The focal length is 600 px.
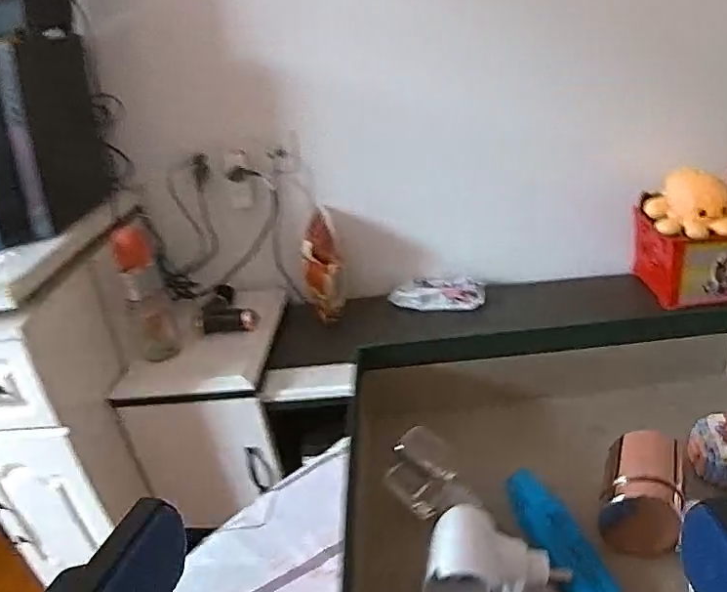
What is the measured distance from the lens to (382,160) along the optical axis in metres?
1.248

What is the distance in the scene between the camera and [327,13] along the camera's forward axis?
113.2 cm

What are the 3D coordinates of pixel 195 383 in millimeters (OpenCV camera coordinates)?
(-307, 155, 1057)

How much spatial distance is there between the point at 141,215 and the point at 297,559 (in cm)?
114.0

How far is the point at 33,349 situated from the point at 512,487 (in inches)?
31.82

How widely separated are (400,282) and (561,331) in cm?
96.7

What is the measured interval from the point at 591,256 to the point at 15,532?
1403mm

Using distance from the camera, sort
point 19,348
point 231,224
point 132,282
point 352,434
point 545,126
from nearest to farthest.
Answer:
point 352,434
point 19,348
point 132,282
point 545,126
point 231,224

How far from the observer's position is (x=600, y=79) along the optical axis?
115.0 centimetres

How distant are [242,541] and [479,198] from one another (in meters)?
1.058

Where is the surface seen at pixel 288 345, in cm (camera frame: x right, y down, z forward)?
(-15.2, 9.8, 120.3)

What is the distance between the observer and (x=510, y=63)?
1.153 m

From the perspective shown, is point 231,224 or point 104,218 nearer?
point 104,218

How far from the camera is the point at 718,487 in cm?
29.3

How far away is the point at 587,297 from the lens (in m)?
1.216

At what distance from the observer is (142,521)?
0.320 feet

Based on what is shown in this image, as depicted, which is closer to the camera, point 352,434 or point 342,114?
point 352,434

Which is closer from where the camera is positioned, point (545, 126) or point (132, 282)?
point (132, 282)

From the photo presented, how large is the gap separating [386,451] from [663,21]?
117.6 centimetres

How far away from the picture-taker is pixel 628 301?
118.0 cm

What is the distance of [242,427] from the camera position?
106.5 cm

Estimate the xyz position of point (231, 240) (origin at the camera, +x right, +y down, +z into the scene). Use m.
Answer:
(-0.294, -0.124, 1.316)

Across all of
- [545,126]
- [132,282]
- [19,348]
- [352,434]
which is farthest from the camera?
[545,126]
